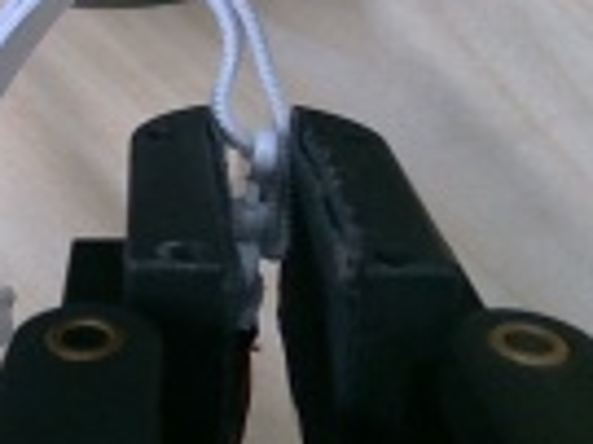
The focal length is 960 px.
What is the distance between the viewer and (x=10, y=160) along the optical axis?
0.554 feet

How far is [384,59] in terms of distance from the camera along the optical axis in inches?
6.85

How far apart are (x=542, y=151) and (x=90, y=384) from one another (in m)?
0.125

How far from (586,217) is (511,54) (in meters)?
0.031

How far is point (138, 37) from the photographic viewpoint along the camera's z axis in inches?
6.78

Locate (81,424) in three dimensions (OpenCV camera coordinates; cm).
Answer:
(-1.4, 1.3, 6.2)

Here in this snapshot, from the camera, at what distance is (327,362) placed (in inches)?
3.21

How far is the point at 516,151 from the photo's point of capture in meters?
0.173

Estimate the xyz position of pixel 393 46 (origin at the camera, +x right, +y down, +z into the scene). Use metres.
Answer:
(0.017, -0.032, 0.174)

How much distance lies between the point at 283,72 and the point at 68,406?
0.118 m

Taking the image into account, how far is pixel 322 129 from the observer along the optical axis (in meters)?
0.100

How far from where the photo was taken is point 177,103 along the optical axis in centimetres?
17.2

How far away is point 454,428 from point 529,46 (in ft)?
0.388

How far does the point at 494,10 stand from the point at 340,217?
104mm

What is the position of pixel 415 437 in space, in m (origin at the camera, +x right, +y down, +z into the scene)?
(0.009, 0.017, 0.079)

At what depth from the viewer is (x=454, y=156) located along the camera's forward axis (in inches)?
6.81

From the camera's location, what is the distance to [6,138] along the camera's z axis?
169mm
